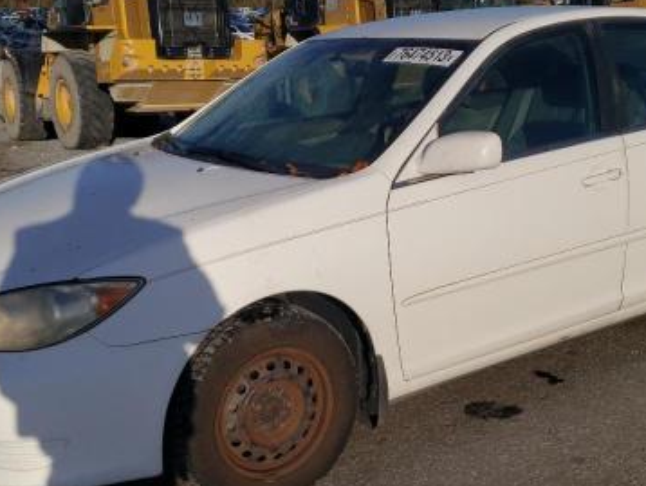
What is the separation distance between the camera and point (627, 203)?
385cm

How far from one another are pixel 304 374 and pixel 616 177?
1557 mm

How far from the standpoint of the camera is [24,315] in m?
2.87

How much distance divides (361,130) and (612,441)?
1.51 m

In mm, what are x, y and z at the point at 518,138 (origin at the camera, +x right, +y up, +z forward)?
(762, 407, 3710)

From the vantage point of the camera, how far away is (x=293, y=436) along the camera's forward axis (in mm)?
3199

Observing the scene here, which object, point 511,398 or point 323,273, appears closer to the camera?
point 323,273

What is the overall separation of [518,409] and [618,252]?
0.76m

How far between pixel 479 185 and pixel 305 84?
3.56 ft

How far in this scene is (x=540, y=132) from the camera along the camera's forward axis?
3772 mm

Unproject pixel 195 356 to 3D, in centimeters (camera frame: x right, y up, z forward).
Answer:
(-39, -35, 296)

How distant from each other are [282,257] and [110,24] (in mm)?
10423

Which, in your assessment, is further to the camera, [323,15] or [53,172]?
[323,15]

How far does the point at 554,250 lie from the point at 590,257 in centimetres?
21

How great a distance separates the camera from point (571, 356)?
4.42 m

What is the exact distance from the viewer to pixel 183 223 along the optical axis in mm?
3064

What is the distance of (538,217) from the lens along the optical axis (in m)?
3.60

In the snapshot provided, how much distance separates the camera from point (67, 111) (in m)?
12.3

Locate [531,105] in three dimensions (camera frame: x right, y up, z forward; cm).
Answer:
(84, 55, 383)

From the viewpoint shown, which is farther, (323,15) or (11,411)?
(323,15)

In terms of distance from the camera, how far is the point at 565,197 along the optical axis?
12.1 feet

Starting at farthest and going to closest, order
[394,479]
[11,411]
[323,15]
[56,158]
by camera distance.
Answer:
[323,15]
[56,158]
[394,479]
[11,411]

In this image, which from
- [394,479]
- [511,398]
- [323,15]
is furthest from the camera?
[323,15]
